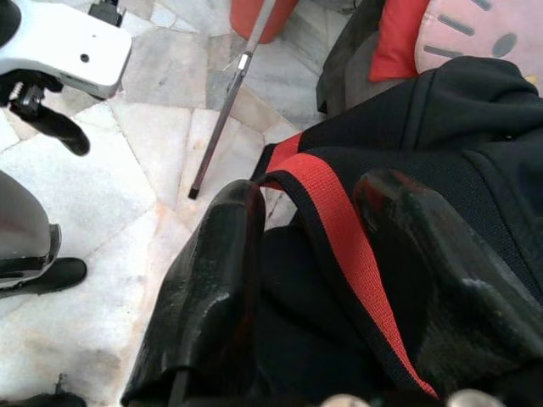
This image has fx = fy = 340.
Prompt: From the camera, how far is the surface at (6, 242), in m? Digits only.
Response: 0.315

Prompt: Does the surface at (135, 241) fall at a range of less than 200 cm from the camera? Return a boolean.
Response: true

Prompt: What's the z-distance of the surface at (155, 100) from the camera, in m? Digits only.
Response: 0.999

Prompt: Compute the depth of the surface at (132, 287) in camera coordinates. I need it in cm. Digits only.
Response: 78.9

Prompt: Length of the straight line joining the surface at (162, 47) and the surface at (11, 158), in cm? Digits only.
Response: 54.5

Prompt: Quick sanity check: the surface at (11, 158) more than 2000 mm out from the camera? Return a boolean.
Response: false

